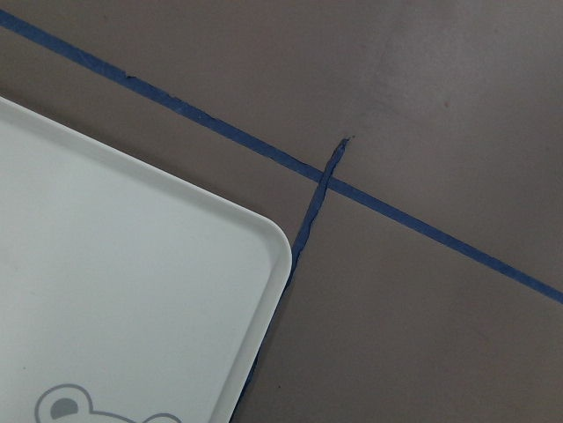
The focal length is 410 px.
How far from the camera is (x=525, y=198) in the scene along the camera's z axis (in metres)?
0.39

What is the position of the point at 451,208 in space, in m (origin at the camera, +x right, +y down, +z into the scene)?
(0.151, -0.005, 0.363)

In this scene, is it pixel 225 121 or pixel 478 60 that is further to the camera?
pixel 478 60

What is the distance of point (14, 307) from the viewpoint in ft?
0.87

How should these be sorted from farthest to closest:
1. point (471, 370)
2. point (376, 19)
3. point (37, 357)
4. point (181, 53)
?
1. point (471, 370)
2. point (376, 19)
3. point (181, 53)
4. point (37, 357)

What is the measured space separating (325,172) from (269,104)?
69 millimetres

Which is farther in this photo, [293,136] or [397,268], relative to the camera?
[397,268]

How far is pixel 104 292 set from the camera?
0.28 meters

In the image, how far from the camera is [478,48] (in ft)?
1.23

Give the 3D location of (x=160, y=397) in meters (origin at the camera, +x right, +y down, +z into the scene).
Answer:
(-0.086, 0.129, 0.289)

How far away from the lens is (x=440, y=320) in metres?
0.36

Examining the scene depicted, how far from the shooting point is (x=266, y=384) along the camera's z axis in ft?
1.03

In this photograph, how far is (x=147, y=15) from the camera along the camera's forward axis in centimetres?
29.3

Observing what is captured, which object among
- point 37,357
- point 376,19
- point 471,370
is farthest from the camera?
point 471,370

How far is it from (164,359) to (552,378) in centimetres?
36.5

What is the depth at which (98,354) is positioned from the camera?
0.28 meters

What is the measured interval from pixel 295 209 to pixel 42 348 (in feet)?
0.65

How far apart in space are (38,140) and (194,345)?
176 millimetres

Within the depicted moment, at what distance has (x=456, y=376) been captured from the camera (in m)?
0.36

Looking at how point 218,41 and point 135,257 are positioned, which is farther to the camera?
point 218,41

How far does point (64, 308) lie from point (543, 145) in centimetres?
43.5

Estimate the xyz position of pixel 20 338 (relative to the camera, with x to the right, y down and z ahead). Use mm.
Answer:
(-170, 81, 266)

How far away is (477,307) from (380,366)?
0.352ft
